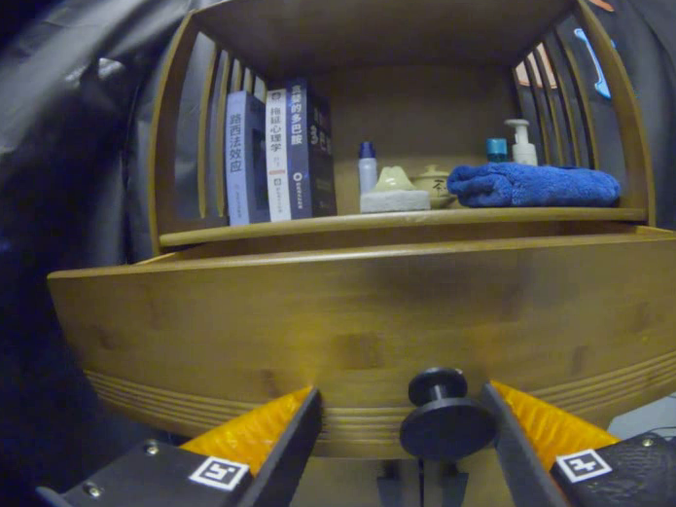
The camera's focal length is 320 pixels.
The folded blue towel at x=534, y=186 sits 26.5 cm from the camera.
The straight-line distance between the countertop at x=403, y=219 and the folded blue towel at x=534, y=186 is 14.2 cm.
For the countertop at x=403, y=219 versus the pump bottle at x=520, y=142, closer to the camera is the countertop.
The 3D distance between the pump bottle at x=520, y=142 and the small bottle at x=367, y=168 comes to 28.4 cm.
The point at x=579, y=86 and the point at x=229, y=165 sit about 54.2 cm from each other.
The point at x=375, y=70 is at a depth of 57.9 cm.
